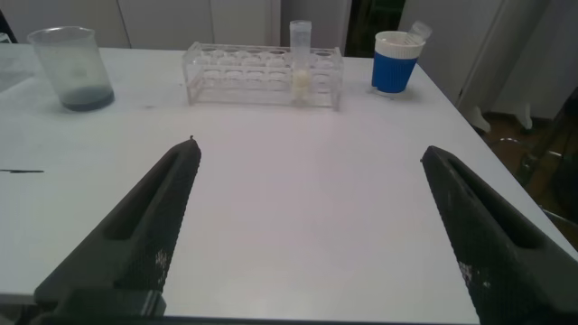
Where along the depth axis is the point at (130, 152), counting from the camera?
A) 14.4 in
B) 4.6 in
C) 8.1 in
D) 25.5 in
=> A
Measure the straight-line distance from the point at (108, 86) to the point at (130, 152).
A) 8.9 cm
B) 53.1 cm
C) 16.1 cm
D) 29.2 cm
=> C
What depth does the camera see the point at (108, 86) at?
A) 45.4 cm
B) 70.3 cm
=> A
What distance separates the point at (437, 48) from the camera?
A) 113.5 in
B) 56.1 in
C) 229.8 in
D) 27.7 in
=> B
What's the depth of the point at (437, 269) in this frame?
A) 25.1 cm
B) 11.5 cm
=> A
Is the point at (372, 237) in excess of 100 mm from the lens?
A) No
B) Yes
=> B
